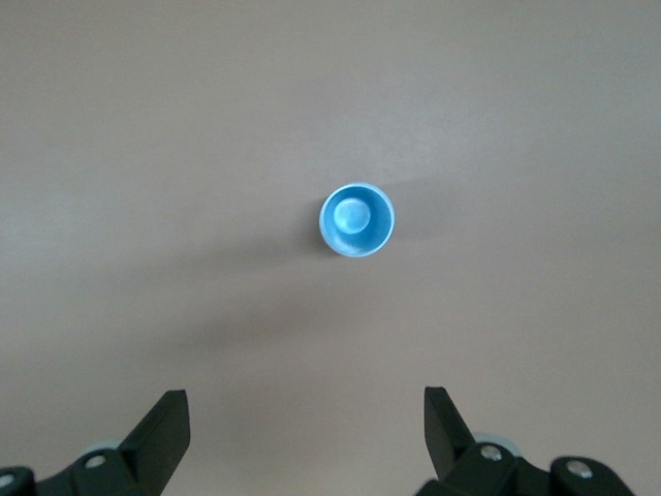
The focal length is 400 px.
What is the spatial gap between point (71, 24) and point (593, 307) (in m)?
0.780

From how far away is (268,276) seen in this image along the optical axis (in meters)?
0.540

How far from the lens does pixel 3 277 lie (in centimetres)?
53.8

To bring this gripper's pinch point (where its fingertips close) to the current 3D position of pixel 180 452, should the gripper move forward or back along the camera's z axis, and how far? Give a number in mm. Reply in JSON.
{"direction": "back", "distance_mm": 22}

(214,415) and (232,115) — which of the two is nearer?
(232,115)

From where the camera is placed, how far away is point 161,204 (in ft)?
1.730

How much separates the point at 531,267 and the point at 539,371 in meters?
0.151

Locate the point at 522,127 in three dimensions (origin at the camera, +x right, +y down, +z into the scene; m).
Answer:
(0.246, -0.159, 0.517)

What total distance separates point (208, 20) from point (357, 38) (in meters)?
0.190

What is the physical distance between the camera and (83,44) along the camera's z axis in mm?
502

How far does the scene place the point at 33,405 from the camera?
0.560 m

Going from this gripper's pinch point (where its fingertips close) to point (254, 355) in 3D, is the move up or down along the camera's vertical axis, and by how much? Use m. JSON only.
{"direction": "down", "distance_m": 0.088}

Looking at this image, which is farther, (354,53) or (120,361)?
(120,361)

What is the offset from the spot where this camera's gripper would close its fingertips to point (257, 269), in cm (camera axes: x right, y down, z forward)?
(-9.1, -3.3, 37.5)

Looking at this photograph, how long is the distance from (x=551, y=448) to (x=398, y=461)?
222 mm

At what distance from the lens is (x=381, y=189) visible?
0.527 meters

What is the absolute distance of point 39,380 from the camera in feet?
1.822

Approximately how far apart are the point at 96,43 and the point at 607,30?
64.8cm

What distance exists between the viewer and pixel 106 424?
22.19 inches

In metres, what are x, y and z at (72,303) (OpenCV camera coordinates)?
(-0.357, 0.074, 0.543)

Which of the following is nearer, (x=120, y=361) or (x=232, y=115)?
(x=232, y=115)

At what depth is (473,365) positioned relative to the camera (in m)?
0.557

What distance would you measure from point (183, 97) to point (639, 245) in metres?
0.637

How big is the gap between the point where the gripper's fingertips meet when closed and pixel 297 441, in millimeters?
462

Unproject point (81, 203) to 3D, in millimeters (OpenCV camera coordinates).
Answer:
(-335, -62, 526)
